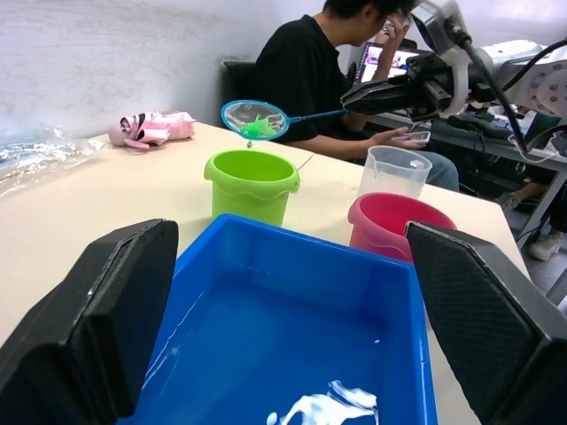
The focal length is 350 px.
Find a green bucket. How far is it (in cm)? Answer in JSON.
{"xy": [268, 183], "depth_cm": 38.2}
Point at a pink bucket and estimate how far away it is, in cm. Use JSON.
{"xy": [381, 207], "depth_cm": 42.3}
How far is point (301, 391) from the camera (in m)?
0.256
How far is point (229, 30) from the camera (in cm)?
96.4
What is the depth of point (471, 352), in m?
0.071
